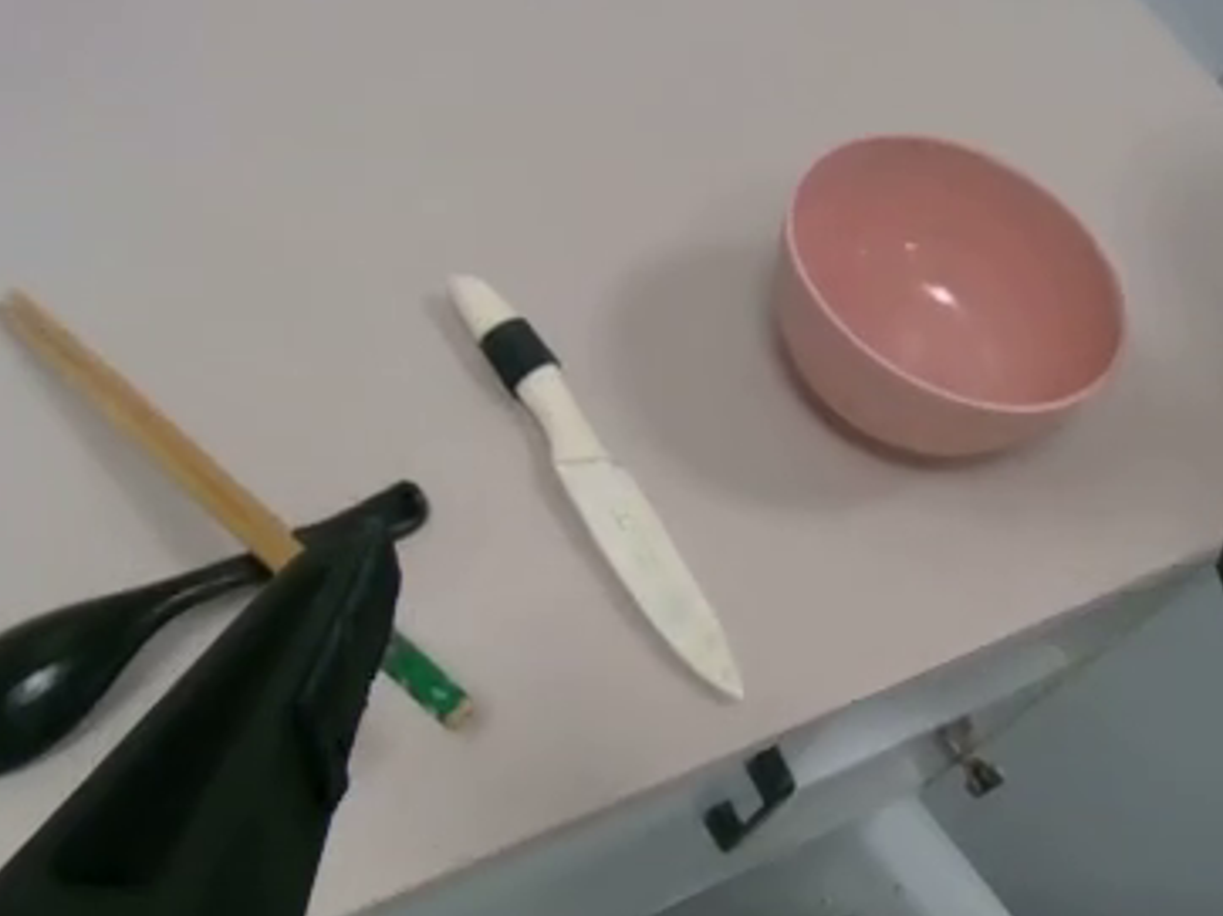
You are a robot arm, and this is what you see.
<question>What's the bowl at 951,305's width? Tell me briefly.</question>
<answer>Just about 0.143 meters.</answer>
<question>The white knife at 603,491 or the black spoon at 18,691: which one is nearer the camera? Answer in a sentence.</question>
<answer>The black spoon is closer.</answer>
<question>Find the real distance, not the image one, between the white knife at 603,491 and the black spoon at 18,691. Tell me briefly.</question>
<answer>Approximately 0.201 meters.</answer>
